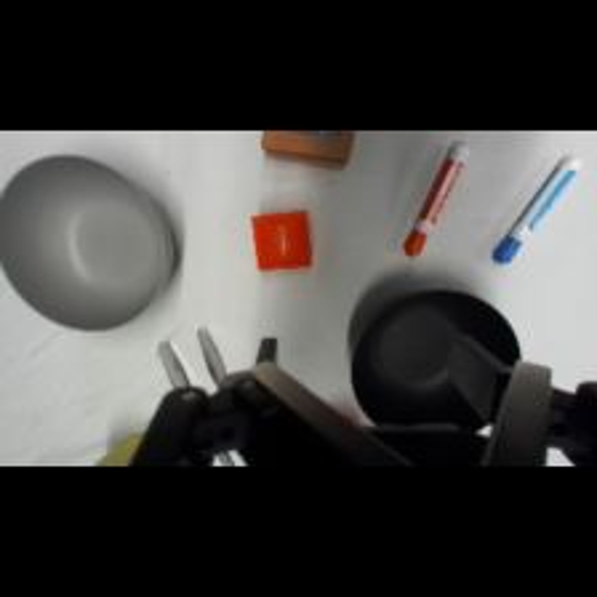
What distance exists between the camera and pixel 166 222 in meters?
0.365

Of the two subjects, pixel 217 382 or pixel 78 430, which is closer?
pixel 217 382

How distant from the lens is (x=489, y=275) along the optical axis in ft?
1.232

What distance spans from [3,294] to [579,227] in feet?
2.247

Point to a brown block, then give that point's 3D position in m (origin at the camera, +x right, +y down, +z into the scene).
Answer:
[307,145], at (0.008, -0.155, 0.317)

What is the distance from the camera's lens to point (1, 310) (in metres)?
0.404

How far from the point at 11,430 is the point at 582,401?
2.000 ft

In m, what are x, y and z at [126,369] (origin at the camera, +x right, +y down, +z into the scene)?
(-0.223, 0.086, 0.416)

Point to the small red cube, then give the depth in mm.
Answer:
[283,241], 325 mm

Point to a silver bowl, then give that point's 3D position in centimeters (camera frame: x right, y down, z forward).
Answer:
(83, 241), at (-25.4, -7.2, 37.9)

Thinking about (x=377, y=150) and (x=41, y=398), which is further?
(x=41, y=398)

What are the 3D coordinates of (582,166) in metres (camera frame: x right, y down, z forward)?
(0.304, -0.147, 0.346)

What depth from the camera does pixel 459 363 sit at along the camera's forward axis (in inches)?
5.48

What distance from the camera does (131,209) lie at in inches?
14.54

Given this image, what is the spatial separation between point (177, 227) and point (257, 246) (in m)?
0.113

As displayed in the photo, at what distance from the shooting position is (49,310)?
34.9 centimetres

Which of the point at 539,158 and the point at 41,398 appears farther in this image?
the point at 41,398

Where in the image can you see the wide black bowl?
(427, 347)

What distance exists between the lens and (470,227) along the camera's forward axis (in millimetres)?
364

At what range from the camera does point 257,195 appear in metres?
0.364

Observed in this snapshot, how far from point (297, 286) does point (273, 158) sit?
0.477ft
